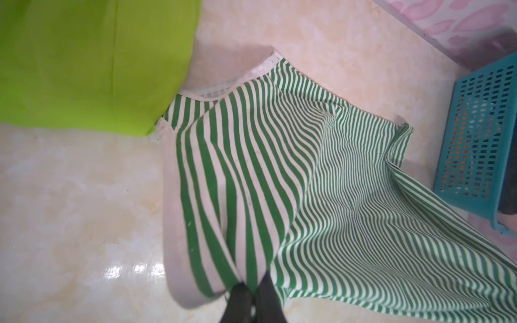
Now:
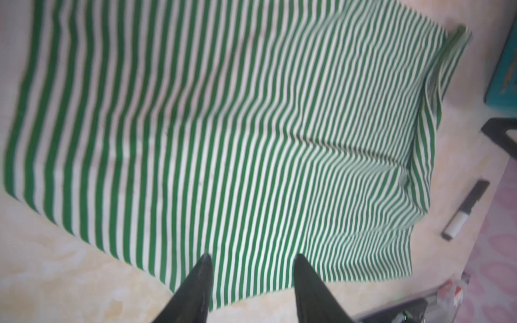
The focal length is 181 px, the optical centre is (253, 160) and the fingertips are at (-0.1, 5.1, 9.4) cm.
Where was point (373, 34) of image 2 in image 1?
[349, 130]
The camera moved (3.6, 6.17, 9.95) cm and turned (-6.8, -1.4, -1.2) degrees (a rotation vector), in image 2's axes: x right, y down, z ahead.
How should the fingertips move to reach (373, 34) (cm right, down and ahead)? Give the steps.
Same point in image 1: (349, 130)
Lens distortion: small
Corrected for the turn = (349, 130) rotated by (6.8, 1.4, 1.2) degrees = (358, 109)
Disparity in y = 109 - 34 = 75 px
Pixels from centre = 109 - 160 = -51 px
Depth = (focal length · move down - pixels from centre · move ahead) / disparity = (181 · 6.17 - (-51) · 9.95) / 75 = (1116.77 - (-507.45)) / 75 = 1624.22 / 75 = 21.7 cm
Right of the camera ≈ 14.5 cm
Down from the camera ≈ -14.3 cm
Offset = (right, down, depth) - fingertips = (14.5, -14.3, 21.7) - (-0.1, 5.1, 9.4) = (14.6, -19.4, 12.3) cm
If I closed now, would that point be between the fingertips? no
